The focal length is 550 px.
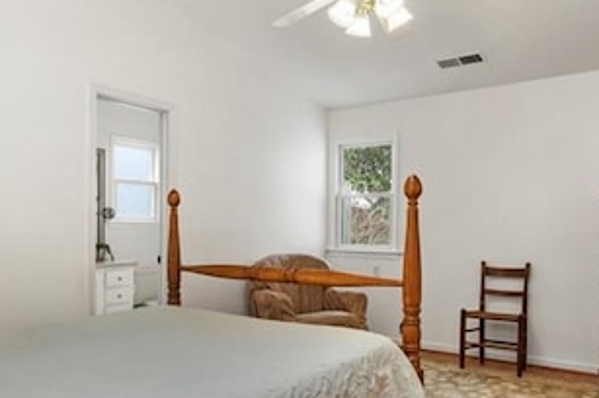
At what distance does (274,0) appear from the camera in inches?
161

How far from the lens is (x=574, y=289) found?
4593 millimetres

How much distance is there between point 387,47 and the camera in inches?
182

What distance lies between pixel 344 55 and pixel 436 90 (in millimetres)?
1039

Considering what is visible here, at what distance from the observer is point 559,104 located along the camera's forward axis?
4751mm

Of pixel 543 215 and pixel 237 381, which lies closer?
pixel 237 381

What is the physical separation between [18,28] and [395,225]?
3796 mm

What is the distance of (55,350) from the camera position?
210cm

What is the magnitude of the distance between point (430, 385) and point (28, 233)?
299cm

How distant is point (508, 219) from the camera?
496 cm

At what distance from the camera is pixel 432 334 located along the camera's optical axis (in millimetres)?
5297

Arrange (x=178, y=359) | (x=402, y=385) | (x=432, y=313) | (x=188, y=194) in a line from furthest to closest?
(x=432, y=313), (x=188, y=194), (x=402, y=385), (x=178, y=359)

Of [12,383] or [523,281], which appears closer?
[12,383]

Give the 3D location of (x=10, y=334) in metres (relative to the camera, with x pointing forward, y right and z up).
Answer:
(2.36, -1.25, -0.59)

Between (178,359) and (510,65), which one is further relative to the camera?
(510,65)

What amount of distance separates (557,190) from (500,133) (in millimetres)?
714

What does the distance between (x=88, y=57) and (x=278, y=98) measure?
2021mm

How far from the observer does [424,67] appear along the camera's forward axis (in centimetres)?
485

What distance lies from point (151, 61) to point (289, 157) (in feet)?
5.91

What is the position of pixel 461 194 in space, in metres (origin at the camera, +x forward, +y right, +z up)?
(5.23, 1.53, 0.04)

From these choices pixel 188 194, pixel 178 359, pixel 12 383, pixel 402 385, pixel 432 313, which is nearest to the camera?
pixel 12 383

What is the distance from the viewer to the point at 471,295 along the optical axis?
5.12m

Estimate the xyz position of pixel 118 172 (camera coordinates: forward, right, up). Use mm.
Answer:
(4832, -1584, 222)
